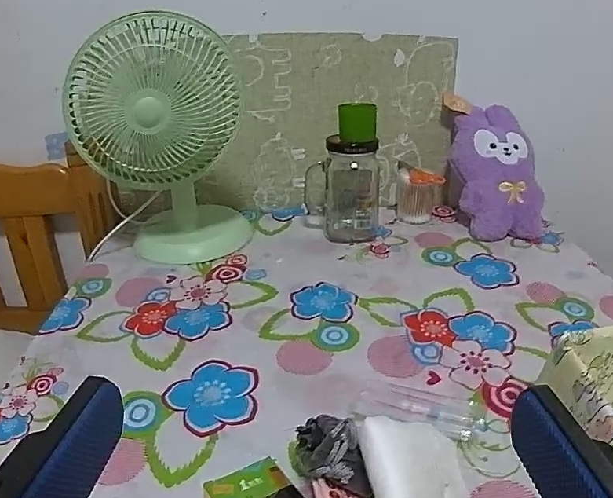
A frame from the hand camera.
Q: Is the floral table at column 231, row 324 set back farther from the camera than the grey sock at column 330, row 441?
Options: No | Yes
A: Yes
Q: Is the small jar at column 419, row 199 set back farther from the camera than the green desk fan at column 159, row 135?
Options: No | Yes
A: Yes
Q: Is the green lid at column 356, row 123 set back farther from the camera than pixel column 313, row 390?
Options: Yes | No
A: Yes
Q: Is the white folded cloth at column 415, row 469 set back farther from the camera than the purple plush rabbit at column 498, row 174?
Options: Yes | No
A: No
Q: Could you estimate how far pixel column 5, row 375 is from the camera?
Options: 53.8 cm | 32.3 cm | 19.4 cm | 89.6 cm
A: 53.8 cm
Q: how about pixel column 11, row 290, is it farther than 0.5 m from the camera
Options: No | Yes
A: Yes
